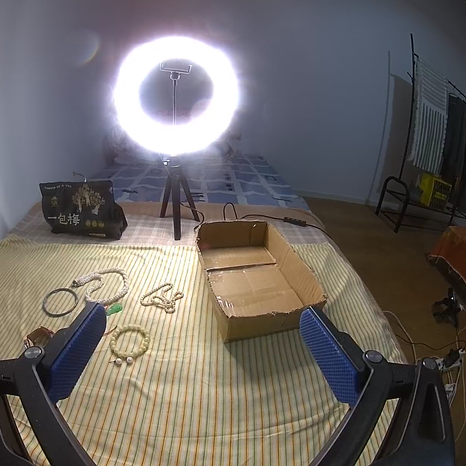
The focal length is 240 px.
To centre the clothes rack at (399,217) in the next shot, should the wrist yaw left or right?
right

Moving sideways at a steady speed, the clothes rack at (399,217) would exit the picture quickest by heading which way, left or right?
right

